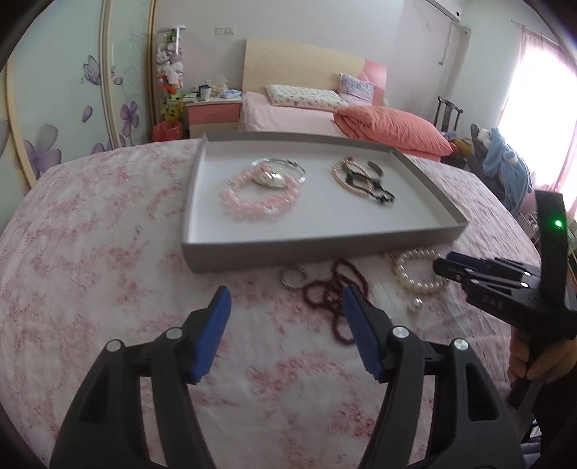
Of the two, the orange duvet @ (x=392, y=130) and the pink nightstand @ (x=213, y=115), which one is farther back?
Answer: The pink nightstand
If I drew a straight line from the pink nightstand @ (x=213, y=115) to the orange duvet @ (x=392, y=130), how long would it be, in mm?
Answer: ~1381 millimeters
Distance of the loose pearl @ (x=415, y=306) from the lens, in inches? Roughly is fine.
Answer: ~6 inches
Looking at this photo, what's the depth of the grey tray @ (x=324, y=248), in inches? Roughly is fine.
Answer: ~7 inches
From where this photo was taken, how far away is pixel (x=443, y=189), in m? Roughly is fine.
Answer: ~0.35 meters
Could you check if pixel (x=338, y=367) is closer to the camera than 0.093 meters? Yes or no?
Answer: No
